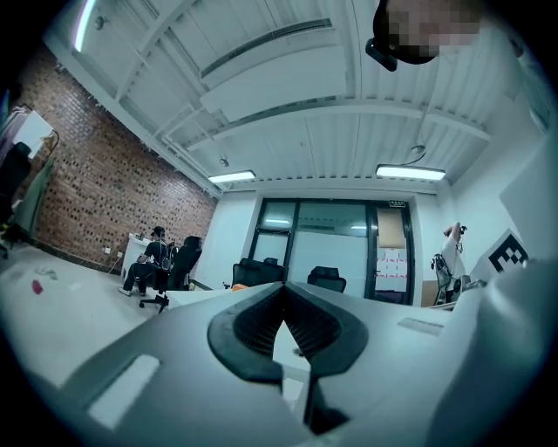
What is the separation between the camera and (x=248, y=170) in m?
2.262

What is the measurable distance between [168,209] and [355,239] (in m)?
4.001

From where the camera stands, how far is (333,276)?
1.547 m

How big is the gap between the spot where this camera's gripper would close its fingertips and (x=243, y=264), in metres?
2.230

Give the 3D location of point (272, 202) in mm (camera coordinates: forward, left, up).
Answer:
(3421, 214, 454)

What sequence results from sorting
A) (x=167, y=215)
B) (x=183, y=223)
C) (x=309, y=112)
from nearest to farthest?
(x=309, y=112), (x=167, y=215), (x=183, y=223)

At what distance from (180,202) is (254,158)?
1.976 meters

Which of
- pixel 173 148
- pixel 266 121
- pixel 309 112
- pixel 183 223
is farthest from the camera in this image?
pixel 183 223

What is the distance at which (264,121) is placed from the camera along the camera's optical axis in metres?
1.497

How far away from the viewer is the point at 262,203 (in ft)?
11.324

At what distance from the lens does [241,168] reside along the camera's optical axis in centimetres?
288.8

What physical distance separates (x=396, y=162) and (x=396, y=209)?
106.7 cm

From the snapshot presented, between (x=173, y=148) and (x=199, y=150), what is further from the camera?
(x=199, y=150)

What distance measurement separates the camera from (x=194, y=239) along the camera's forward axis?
1517 mm

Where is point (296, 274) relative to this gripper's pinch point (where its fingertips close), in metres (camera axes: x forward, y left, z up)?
(2.446, -0.307, -1.081)

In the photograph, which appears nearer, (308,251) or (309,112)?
(309,112)

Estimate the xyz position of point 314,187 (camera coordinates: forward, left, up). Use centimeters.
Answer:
(269.7, -71.6, 68.2)

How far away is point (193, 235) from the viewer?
2.964 m

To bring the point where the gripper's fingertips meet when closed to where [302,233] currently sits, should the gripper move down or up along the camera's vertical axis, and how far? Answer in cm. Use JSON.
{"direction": "down", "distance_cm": 26.1}

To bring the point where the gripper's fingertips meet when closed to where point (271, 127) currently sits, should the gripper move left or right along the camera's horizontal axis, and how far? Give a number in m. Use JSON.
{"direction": "left", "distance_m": 0.147}

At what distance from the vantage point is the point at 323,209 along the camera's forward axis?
291.3 cm

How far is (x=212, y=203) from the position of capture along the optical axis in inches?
136.90

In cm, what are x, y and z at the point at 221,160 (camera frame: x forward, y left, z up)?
(215.8, 108.7, 108.0)

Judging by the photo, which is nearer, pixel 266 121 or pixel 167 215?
pixel 266 121

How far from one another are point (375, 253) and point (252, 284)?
2.338 meters

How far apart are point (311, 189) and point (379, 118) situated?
1791 mm

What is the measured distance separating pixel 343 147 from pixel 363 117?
58.2 centimetres
